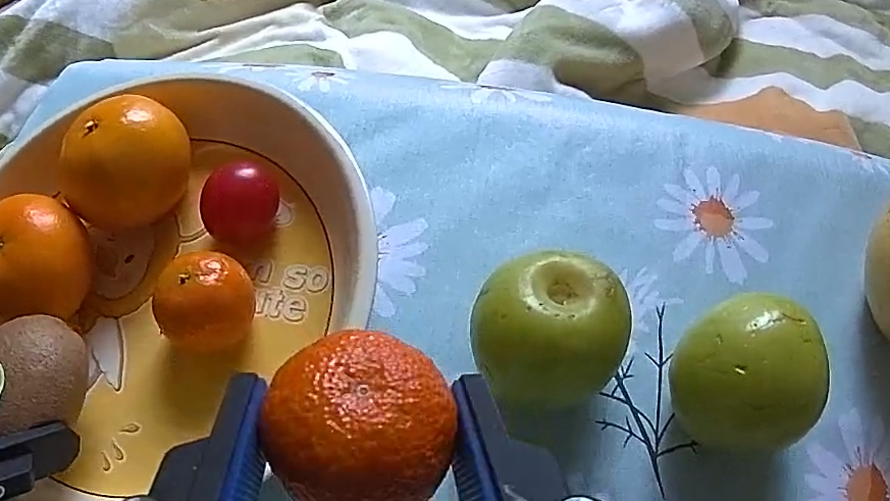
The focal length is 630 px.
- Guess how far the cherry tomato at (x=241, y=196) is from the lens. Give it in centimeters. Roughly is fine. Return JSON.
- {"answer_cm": 23}
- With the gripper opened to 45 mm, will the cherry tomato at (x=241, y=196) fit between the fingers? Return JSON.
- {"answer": true}
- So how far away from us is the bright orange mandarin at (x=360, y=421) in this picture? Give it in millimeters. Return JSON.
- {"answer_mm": 101}
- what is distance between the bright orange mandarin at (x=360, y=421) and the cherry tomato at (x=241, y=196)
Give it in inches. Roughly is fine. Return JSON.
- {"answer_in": 6}
